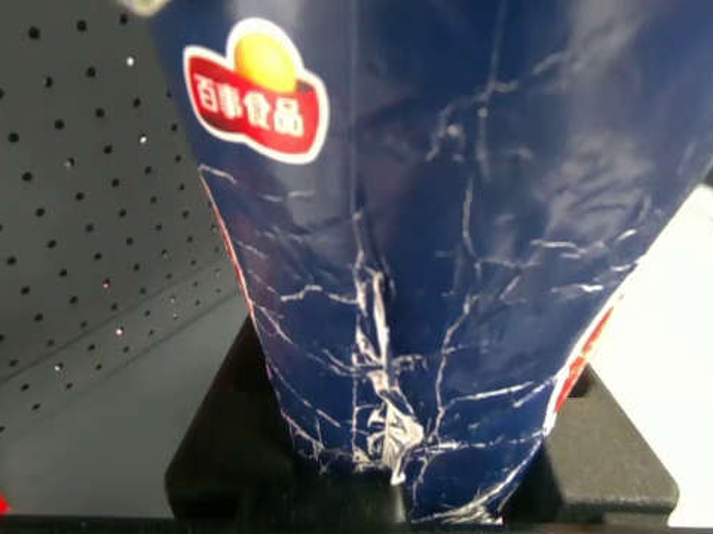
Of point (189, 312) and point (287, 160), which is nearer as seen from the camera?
point (287, 160)

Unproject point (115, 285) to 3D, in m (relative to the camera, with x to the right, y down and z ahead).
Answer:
(-0.175, 0.014, 0.359)

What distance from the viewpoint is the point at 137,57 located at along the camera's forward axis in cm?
29.4

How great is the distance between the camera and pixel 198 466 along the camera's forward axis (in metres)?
0.07

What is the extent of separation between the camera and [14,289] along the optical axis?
0.980 ft

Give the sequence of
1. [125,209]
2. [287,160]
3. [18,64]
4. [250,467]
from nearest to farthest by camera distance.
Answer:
[287,160]
[250,467]
[18,64]
[125,209]

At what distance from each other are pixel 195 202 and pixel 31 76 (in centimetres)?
14.5

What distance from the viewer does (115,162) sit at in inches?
12.33

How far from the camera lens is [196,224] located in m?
0.40

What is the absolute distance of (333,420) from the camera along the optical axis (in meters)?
0.06

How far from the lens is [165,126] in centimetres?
33.1

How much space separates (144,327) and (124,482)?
0.12 metres

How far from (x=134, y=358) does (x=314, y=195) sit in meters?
0.41

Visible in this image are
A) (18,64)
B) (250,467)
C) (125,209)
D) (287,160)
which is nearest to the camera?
(287,160)

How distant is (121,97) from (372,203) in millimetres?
305

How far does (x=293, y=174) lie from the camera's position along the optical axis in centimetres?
4.4

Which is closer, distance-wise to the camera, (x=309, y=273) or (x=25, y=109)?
(x=309, y=273)

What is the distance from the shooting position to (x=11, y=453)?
0.34m

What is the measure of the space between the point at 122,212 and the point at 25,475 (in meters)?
0.19

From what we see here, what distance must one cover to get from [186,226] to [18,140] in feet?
0.45

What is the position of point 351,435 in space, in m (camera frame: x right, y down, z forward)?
(-0.001, 0.022, 0.064)

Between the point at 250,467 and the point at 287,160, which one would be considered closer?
the point at 287,160

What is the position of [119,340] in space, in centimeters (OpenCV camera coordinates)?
(-18.5, 5.7, 38.7)
